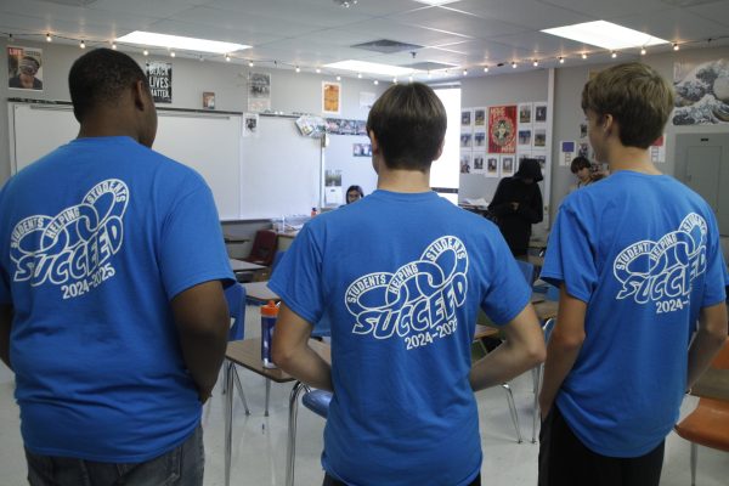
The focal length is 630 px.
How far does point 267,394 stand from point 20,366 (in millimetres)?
2498

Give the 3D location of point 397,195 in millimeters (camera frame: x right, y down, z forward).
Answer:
(62, -89, 1165)

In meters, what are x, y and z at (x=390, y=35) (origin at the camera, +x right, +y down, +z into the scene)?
(0.23, -1.83, 5.54)

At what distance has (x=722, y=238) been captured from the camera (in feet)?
20.3

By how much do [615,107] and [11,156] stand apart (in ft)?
19.8

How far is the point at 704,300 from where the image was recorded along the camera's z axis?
1514mm

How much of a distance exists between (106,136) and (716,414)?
8.65 ft

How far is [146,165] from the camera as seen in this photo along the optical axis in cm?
121

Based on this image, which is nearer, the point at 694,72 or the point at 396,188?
the point at 396,188

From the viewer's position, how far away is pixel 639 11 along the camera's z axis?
15.0 ft

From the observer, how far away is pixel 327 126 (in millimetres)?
8203

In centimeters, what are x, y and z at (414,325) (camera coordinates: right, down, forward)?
(9, 15, 115)

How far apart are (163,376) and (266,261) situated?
20.5ft

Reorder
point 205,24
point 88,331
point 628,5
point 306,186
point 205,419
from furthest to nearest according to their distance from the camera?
point 306,186, point 205,24, point 628,5, point 205,419, point 88,331

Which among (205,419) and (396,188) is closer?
(396,188)

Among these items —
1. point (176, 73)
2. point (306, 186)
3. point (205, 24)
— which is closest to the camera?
point (205, 24)

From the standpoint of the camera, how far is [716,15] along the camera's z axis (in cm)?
468

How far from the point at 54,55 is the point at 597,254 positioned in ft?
20.3

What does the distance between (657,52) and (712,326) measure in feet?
18.2

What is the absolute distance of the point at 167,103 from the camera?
269 inches

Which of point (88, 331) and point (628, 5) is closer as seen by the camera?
point (88, 331)

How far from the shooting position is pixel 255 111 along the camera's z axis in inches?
296

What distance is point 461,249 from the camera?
1.17 metres
